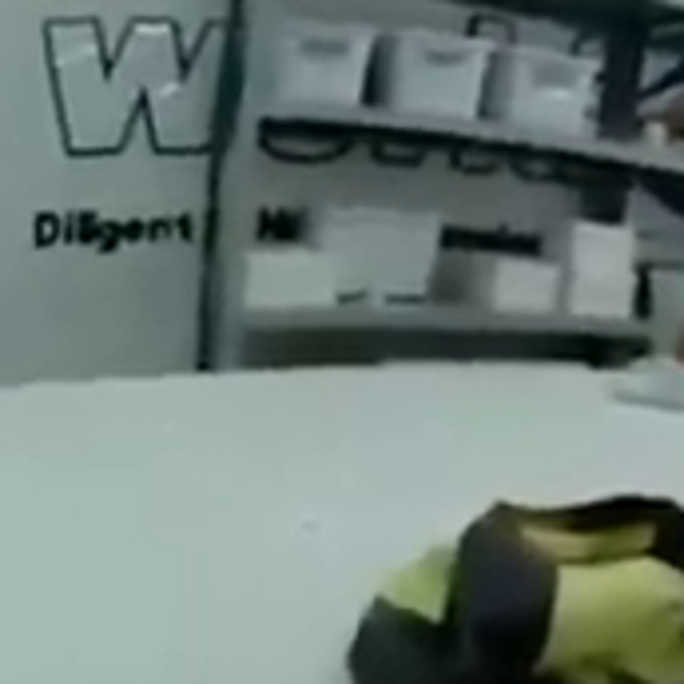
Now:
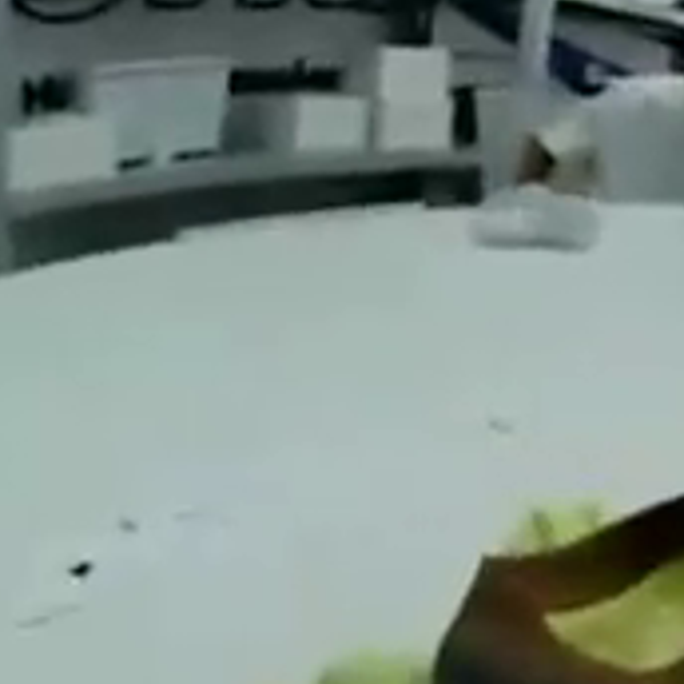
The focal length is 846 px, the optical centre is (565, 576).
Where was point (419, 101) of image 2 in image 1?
[605, 273]
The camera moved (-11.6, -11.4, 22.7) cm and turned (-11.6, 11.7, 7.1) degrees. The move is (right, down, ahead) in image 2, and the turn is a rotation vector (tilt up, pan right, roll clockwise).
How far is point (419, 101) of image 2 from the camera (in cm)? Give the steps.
Match in image 1: (605, 273)
Lens distortion: too large to triangulate
Estimated depth ≈ 207.1 cm
